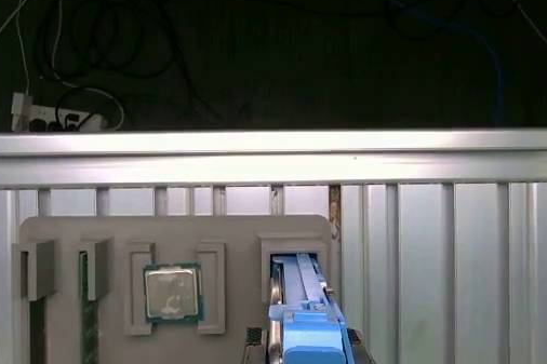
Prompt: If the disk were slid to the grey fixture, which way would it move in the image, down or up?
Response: Up.

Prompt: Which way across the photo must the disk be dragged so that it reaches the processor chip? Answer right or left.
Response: Left.

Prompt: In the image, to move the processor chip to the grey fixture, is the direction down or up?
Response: Up.

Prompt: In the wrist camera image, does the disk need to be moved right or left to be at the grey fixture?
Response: Left.

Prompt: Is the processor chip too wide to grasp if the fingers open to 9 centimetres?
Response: No.

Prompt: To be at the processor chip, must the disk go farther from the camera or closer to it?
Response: Farther.

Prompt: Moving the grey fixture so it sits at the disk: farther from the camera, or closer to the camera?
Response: Closer.

